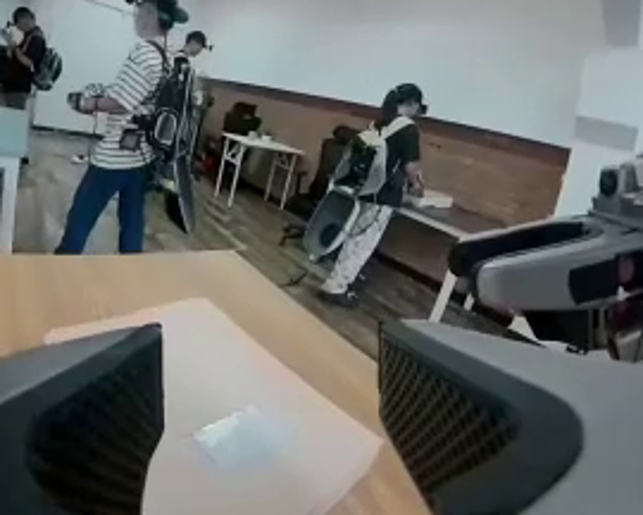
So which is further, point [334, 122] or the white box at pixel [232, 447]?
=> point [334, 122]
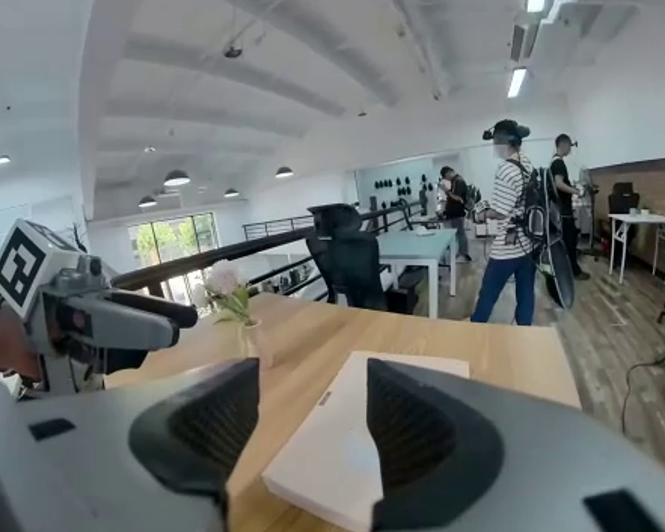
So which is further, the white box at pixel [353, 448] or point [347, 266]?
=> point [347, 266]
